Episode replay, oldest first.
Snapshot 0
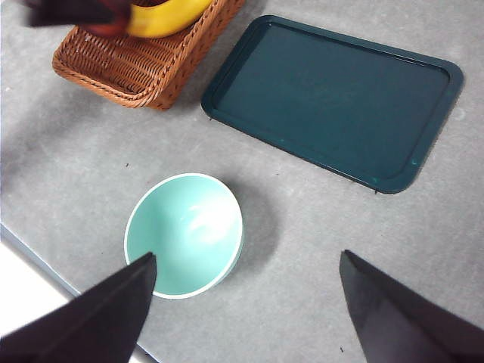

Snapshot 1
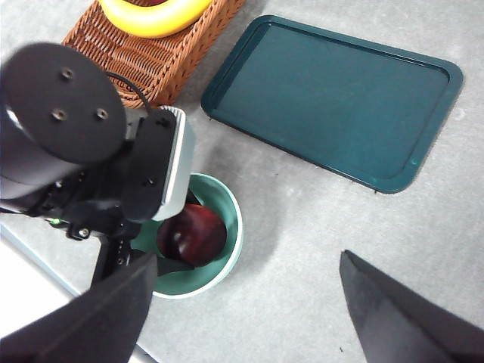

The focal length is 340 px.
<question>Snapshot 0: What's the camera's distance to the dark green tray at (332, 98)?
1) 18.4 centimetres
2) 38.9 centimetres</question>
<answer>2) 38.9 centimetres</answer>
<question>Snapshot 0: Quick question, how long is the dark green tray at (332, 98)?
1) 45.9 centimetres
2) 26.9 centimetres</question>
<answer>2) 26.9 centimetres</answer>
